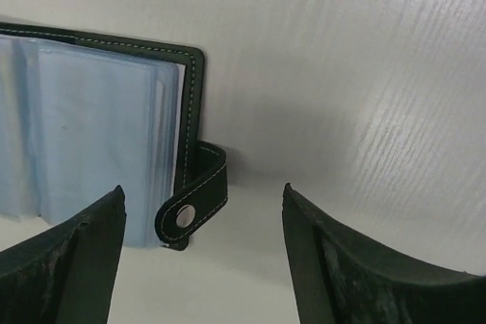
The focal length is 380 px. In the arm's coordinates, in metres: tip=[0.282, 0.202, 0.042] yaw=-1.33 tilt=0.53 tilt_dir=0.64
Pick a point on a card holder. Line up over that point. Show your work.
Card holder: at (35, 118)
Going straight down, the gripper lands at: (206, 193)
Gap right in the picture: about -0.086 m
Gap up in the picture: about 0.022 m
Picture right, in the arm's axes = (cos(yaw), sin(yaw)) = (cos(-1.33), sin(-1.33)) = (0.238, -0.971)
Picture up, in the arm's axes = (-sin(yaw), cos(yaw)) = (0.971, 0.238)
Move = gap right * picture right + gap up * picture up = -0.086 * (0.238, -0.971) + 0.022 * (0.971, 0.238) = (0.001, 0.089) m
New position = tip + move = (0.282, 0.202) + (0.001, 0.089) = (0.283, 0.291) m
Length of the move = sqrt(0.001^2 + 0.089^2) = 0.089 m
Lined up already (within 0.02 m)? 0.089 >= 0.02, so no
